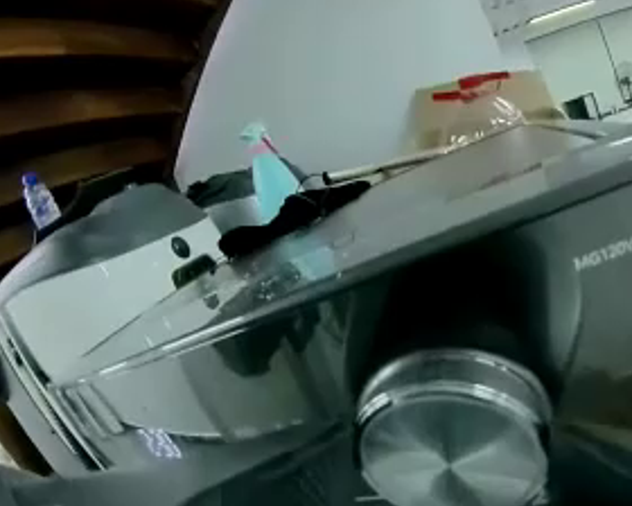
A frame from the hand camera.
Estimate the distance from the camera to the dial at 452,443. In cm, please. 8.6
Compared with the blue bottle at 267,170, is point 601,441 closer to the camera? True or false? True.
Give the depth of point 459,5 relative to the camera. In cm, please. 144.2
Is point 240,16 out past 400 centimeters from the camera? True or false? False.
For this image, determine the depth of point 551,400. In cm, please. 8.5
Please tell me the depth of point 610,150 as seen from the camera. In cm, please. 8.0
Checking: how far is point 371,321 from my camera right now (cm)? 10.4
